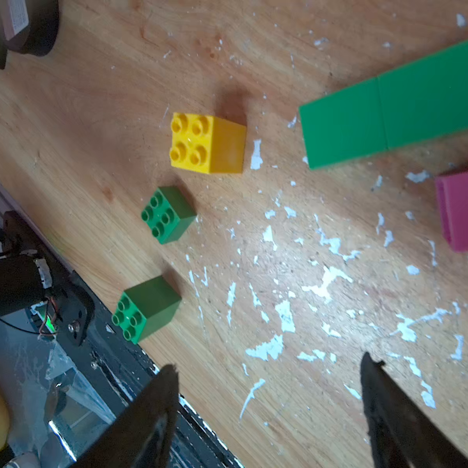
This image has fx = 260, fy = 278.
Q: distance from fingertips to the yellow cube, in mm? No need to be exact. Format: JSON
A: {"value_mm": 122}
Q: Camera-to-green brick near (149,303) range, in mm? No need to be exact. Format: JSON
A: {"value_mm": 219}
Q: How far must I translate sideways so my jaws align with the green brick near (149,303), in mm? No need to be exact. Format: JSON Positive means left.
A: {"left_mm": 103}
